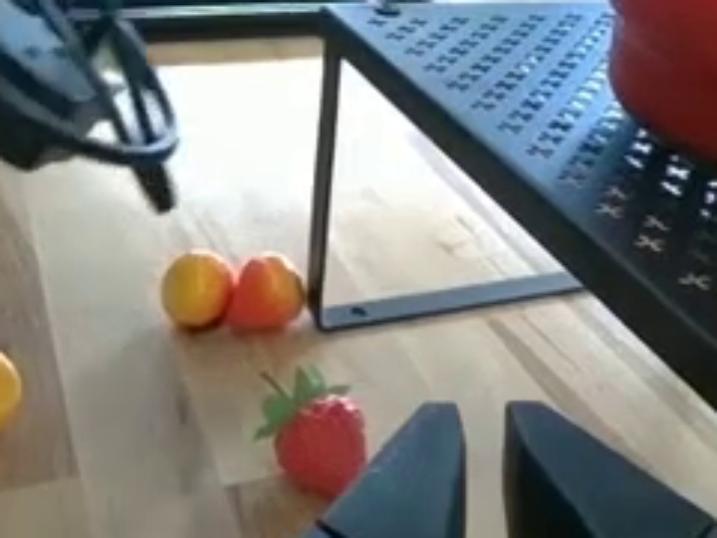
farther from lens, the spot at (37, 162) or the spot at (386, 336):
the spot at (386, 336)
point-to-point distance the spot at (428, 339)–the spot at (386, 336):
0.018 metres
range to the spot at (428, 339):
0.409 metres
distance from camera to the spot at (58, 121):
0.325 metres
